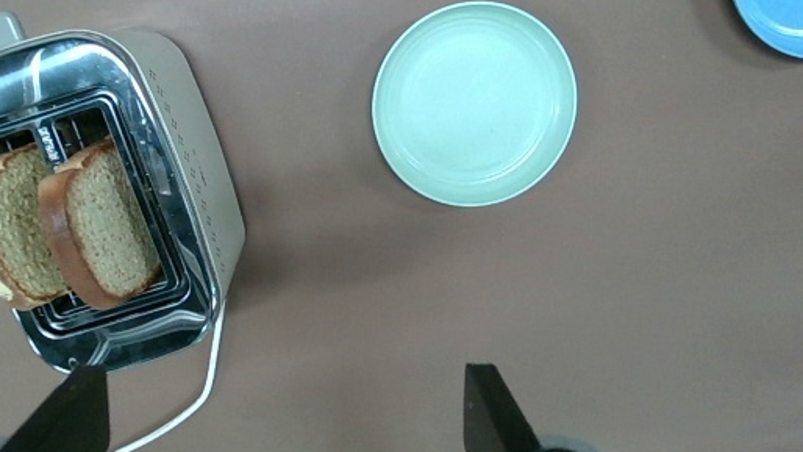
* **TCP vertical move in camera frame for the toaster:** up
* **hand lateral shift for the toaster:** 9.6 cm left
* **axial distance tip to the toaster:** 31.1 cm
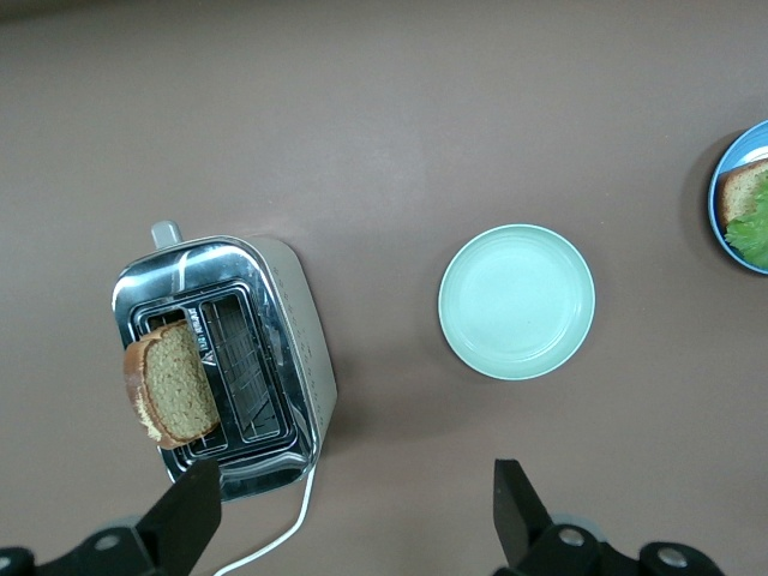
* **hand lateral shift for the toaster:** 7.4 cm left
* **axial distance tip to the toaster:** 31.2 cm
